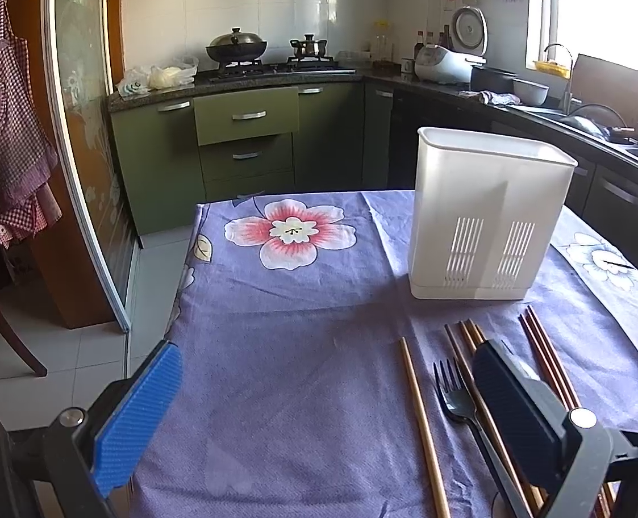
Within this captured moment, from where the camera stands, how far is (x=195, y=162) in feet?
5.125

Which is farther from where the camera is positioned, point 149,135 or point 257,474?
point 149,135

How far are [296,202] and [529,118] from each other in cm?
77.2

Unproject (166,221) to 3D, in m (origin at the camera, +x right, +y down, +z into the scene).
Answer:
(-0.796, -0.189, 1.698)

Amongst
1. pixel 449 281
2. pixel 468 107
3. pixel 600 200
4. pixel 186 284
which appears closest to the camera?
pixel 449 281

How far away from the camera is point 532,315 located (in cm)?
30.4

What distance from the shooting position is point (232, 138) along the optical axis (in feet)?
4.796

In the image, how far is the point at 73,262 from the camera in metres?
1.043

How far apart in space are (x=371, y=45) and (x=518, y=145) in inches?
85.39

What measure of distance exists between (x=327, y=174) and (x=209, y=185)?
0.631 m

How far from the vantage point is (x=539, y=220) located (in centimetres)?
26.6

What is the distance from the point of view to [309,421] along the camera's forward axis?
231mm

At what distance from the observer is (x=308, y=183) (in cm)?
184.9

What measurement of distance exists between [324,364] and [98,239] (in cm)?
113.7

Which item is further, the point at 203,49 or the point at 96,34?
the point at 203,49

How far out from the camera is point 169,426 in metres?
0.220

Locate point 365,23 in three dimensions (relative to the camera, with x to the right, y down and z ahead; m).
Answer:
(0.306, -1.576, 1.946)

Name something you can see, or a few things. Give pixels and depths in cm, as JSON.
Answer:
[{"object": "white slotted utensil holder", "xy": [490, 222], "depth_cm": 27.5}, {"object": "purple flowered tablecloth", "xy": [302, 330], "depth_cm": 30.7}, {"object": "black fork", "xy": [455, 395], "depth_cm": 24.0}]
